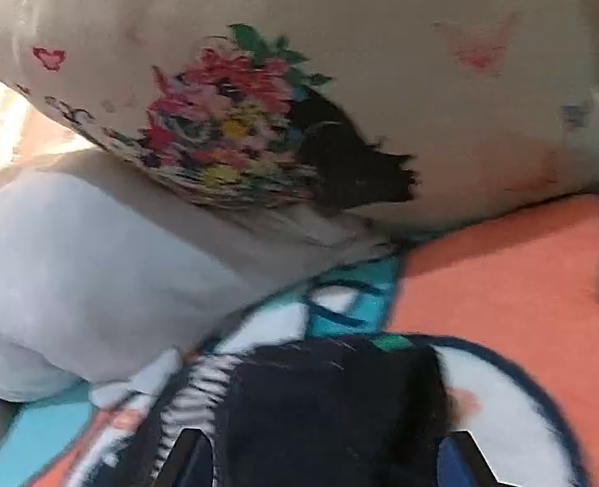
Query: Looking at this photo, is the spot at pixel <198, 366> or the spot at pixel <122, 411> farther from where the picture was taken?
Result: the spot at pixel <122, 411>
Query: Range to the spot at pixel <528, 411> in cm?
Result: approximately 17.9 centimeters
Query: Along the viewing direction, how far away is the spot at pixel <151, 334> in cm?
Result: approximately 34.6 centimeters
